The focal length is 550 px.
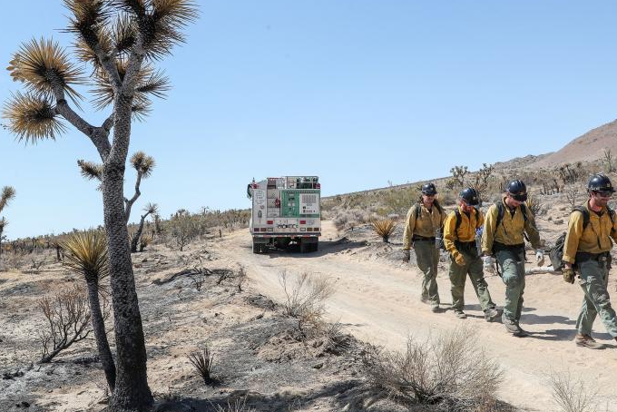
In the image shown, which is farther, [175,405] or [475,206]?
[475,206]

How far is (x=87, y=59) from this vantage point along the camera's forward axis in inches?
271

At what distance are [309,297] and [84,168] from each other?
586 inches

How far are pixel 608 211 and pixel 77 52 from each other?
6.72 meters

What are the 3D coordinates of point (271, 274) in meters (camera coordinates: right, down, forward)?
(-0.99, 1.88, 15.16)

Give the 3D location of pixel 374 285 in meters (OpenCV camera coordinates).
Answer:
(1.48, 1.78, 12.18)

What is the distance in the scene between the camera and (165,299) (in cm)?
1218

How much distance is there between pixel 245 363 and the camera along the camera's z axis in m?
6.96

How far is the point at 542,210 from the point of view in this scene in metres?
18.8

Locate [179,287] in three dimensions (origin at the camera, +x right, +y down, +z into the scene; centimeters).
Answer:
(-308, 195, 1343)

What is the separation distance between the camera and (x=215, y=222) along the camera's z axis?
35779 millimetres

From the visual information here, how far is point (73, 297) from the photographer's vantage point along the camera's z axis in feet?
31.0

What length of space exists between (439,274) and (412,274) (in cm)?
79

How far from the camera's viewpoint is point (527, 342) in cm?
681

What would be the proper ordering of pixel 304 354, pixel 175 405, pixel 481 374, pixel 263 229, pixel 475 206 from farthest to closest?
pixel 263 229 > pixel 475 206 > pixel 304 354 > pixel 175 405 > pixel 481 374

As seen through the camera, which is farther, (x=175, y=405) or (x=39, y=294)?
(x=39, y=294)

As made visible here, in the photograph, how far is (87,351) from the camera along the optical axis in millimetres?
8584

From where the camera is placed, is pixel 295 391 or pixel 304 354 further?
pixel 304 354

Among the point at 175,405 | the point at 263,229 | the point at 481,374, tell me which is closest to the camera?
the point at 481,374

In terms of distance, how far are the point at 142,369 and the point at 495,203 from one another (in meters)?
5.14

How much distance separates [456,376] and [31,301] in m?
12.1

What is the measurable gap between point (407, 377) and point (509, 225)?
11.5 ft

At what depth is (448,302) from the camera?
988 centimetres
